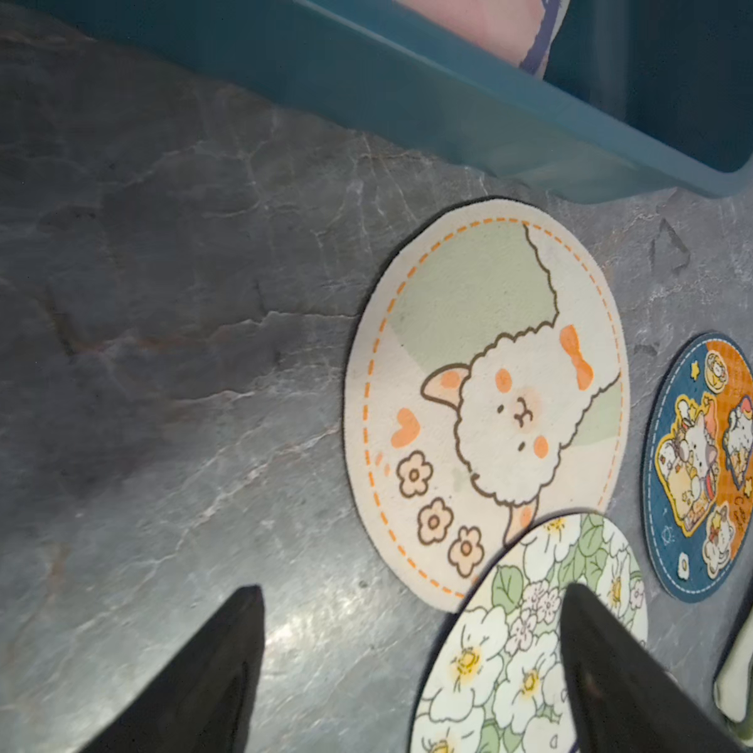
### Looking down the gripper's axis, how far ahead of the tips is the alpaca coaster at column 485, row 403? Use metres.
0.100 m

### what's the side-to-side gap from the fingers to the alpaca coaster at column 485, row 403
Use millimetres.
39 mm to the right

